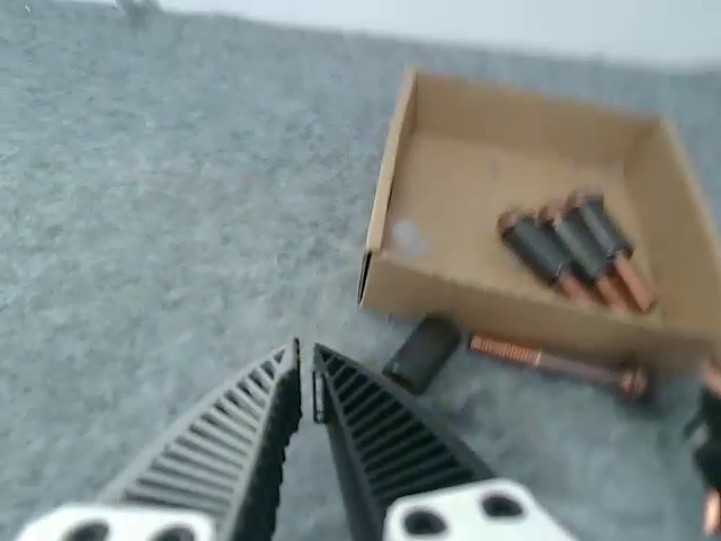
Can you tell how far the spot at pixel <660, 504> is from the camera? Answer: The depth is 0.181 m.
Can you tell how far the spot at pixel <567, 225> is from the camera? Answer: The depth is 0.227 m.
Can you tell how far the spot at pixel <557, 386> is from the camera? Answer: The depth is 0.199 m.
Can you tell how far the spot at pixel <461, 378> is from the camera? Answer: The depth is 0.197 m.
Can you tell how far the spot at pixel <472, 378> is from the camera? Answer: The depth is 0.197 m.
